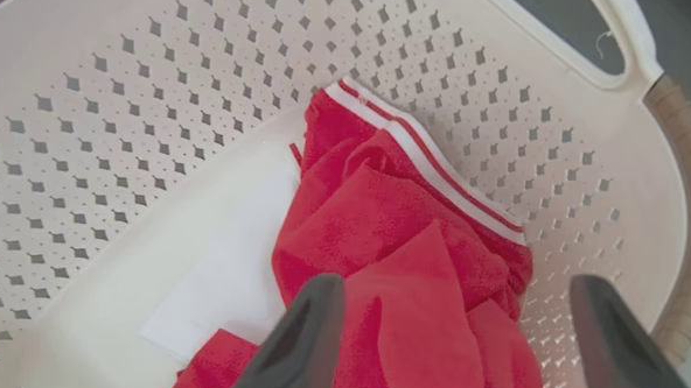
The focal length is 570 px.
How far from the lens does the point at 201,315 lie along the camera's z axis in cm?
29.8

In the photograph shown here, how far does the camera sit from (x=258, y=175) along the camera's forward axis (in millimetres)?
323

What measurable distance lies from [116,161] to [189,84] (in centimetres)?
4.7

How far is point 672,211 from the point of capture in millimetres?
167

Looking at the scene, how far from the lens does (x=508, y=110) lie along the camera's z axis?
0.237 m

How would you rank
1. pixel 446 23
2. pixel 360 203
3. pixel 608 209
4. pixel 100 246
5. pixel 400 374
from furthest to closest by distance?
pixel 100 246 > pixel 360 203 > pixel 446 23 > pixel 608 209 > pixel 400 374

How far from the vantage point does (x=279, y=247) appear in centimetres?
28.1

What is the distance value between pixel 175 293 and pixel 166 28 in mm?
130

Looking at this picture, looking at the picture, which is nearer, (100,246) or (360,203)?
(360,203)

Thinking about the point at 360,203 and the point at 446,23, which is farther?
the point at 360,203

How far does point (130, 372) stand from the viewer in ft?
0.950

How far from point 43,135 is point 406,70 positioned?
0.489ft

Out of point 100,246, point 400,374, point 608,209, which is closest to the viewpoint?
point 400,374

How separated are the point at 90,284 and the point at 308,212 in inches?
4.30

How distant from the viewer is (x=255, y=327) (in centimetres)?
29.6

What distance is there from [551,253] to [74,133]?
8.11 inches

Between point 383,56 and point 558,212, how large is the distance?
0.367ft

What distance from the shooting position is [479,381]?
0.138 m

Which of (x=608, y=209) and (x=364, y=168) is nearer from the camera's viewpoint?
(x=608, y=209)

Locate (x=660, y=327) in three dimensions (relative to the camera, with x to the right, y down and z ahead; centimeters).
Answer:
(8.9, 3.9, 14.6)

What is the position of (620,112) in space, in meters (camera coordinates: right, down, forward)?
(0.096, -0.029, 0.187)

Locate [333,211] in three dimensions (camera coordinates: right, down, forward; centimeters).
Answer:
(-0.5, 0.9, 26.9)

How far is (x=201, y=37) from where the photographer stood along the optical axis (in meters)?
0.255
